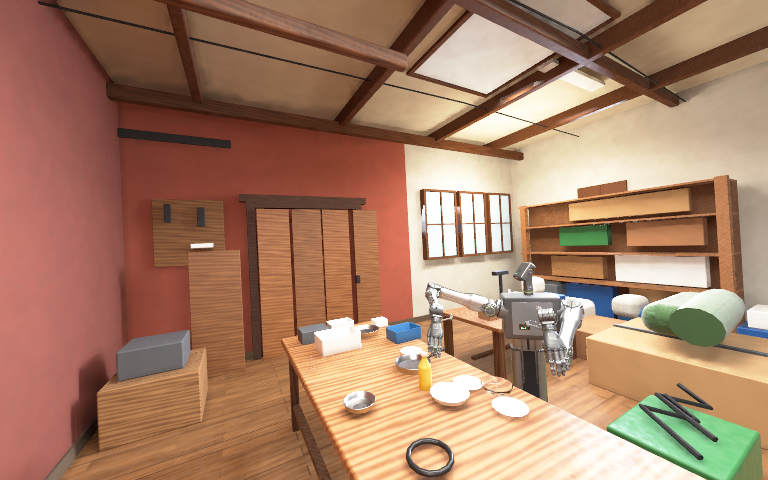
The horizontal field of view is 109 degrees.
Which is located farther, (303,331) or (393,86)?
(393,86)

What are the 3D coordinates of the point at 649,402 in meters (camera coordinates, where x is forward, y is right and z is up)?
(2.371, 2.263, -1.385)

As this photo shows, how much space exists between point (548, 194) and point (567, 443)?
6974mm

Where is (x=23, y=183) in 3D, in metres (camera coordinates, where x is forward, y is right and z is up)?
(2.062, -2.673, 0.419)

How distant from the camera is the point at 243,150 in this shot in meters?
4.649

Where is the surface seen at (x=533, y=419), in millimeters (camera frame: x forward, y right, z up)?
(1385, 745, -894)

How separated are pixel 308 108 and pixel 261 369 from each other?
4291mm

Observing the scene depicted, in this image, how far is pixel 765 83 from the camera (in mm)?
4114

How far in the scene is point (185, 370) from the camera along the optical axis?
295.0cm

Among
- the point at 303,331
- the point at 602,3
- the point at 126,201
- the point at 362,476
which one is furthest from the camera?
the point at 126,201

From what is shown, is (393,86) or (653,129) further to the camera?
(653,129)

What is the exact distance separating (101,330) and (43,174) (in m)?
1.822

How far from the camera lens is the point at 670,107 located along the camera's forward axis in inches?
196.52

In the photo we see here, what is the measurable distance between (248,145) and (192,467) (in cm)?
427.4

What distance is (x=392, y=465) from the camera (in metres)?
1.145

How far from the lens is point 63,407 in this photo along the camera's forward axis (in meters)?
2.405

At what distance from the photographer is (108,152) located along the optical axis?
3.540 metres

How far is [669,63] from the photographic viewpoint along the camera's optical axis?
13.244ft

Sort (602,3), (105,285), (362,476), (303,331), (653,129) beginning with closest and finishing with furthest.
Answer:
1. (362,476)
2. (303,331)
3. (602,3)
4. (105,285)
5. (653,129)

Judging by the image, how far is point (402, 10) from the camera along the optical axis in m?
2.871

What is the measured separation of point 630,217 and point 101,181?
8.154 metres

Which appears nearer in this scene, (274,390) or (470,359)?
(274,390)

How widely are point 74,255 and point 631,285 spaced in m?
7.738
